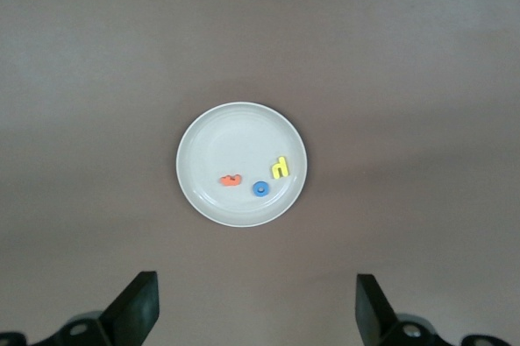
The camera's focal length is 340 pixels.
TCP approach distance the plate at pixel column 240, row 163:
379 millimeters.
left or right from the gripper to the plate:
Left.
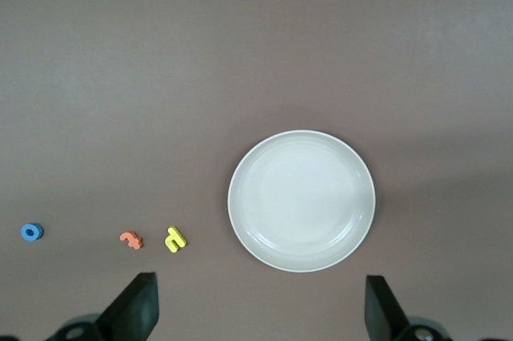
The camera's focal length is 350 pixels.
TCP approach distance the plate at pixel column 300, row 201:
327 millimeters.
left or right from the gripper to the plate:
Right.
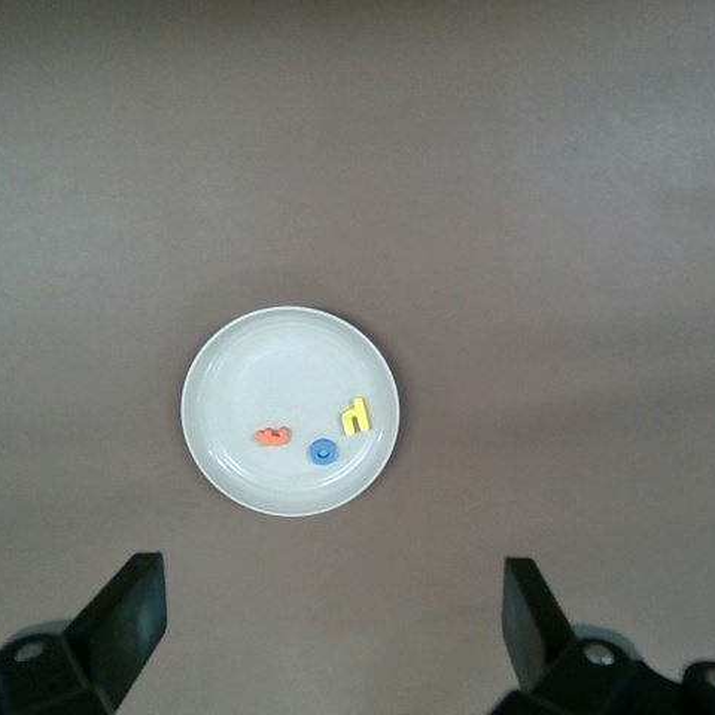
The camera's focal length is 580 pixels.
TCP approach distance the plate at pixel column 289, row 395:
381 millimeters.
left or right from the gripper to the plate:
Left.
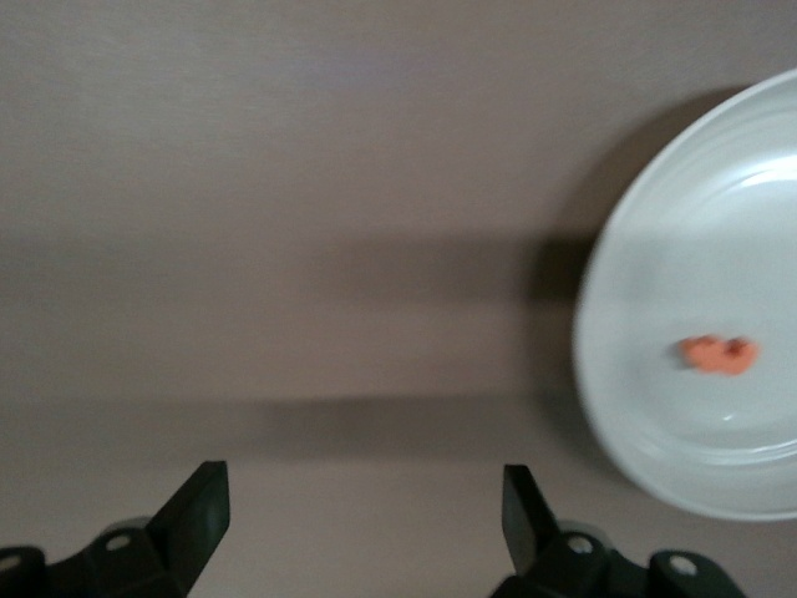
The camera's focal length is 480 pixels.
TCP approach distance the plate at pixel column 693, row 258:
54 millimeters.
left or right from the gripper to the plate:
Right.
